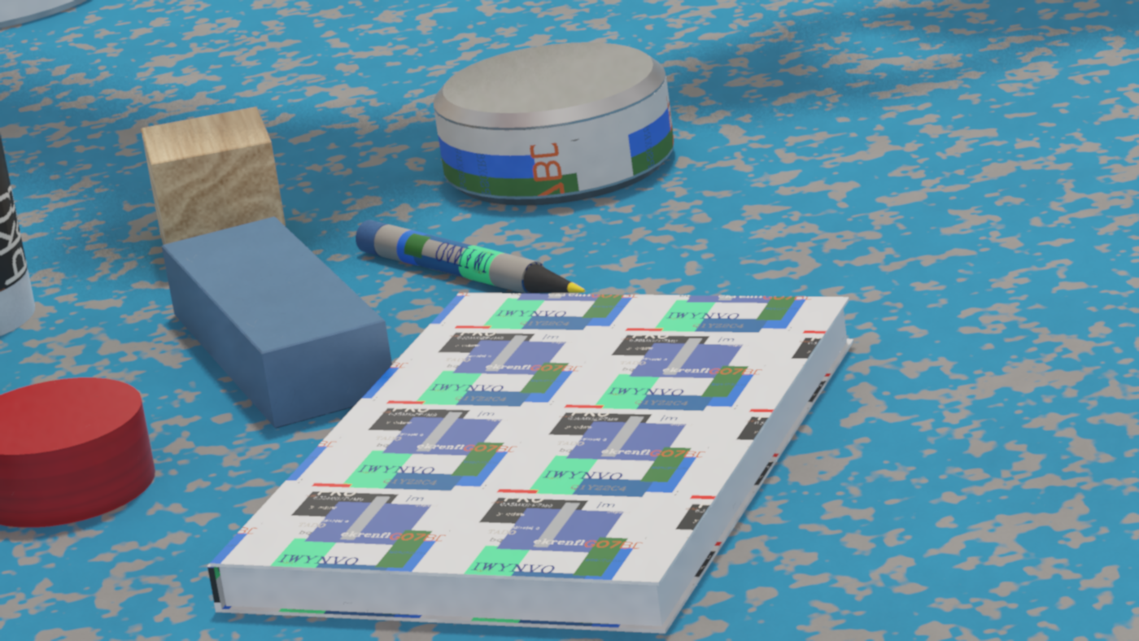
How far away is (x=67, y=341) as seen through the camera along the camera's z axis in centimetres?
115.8

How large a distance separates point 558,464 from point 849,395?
10.5 centimetres

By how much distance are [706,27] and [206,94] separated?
0.673ft

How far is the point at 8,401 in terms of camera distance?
105.1 cm

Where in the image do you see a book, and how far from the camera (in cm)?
[542,463], 97.9 cm

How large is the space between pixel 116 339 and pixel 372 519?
0.734ft

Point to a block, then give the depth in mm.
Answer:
(211, 173), 1193 mm

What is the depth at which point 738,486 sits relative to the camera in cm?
96.7

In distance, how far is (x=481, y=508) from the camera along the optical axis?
3.135 ft

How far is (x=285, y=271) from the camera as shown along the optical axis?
1.119m

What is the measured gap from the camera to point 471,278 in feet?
3.797

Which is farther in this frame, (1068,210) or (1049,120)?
(1049,120)

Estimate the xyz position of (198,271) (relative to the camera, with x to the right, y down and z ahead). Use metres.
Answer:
(-0.122, -0.016, 1.129)

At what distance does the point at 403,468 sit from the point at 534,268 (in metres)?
0.164

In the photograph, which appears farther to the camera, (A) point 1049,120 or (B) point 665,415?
(A) point 1049,120

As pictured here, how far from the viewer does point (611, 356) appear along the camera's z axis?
3.428 feet

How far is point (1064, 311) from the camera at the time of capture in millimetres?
1071

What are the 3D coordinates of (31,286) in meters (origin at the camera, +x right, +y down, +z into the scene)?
(-0.190, -0.012, 1.212)

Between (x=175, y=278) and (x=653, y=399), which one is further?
(x=175, y=278)
